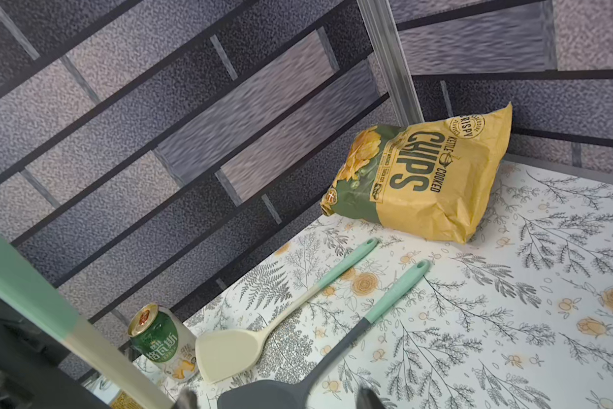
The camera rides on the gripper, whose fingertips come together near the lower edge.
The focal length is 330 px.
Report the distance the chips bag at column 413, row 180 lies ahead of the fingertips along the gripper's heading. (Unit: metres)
0.376 metres
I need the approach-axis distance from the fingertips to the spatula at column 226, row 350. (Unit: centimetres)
28.5 centimetres
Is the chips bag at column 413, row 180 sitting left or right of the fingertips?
Right
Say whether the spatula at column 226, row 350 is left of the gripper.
Yes
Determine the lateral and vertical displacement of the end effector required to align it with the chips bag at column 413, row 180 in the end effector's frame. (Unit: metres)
0.195 metres right, 0.075 metres down
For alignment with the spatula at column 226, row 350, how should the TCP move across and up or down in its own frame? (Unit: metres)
0.068 metres left, 0.284 metres down
